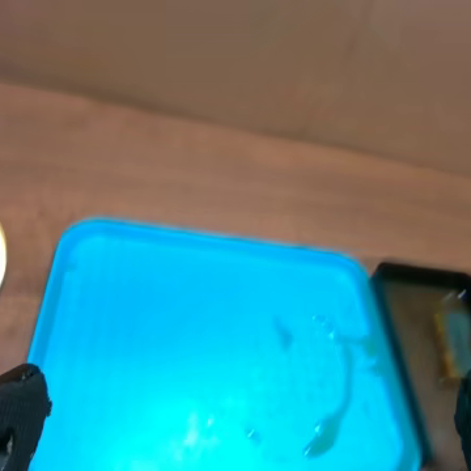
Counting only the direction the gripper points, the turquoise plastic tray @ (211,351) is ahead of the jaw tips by 11.7 in.
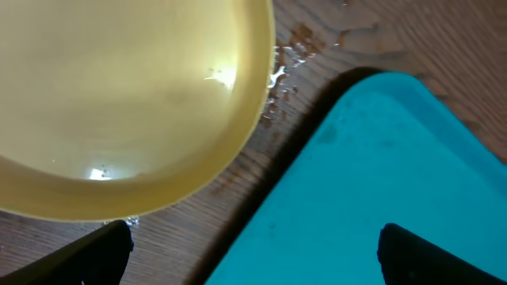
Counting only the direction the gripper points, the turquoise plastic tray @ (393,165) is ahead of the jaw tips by 4.7 in.
